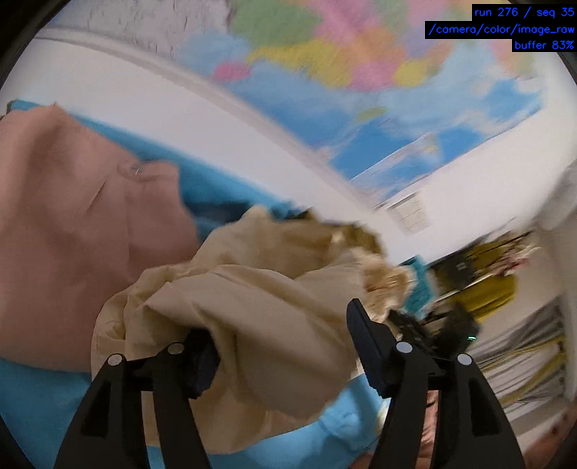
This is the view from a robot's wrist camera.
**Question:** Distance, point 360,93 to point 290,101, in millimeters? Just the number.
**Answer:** 87

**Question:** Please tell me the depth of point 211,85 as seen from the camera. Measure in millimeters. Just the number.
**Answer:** 183

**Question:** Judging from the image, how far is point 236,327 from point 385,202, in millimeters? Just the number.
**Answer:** 443

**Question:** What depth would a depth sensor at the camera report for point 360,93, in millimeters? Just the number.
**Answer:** 214

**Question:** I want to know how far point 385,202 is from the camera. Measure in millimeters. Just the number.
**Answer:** 443

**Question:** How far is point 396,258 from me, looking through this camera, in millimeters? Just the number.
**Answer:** 838

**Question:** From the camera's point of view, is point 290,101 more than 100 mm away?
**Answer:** Yes.

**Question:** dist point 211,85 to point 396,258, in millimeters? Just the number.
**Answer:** 869

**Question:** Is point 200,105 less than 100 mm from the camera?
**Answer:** No.

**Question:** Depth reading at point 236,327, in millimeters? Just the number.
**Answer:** 90

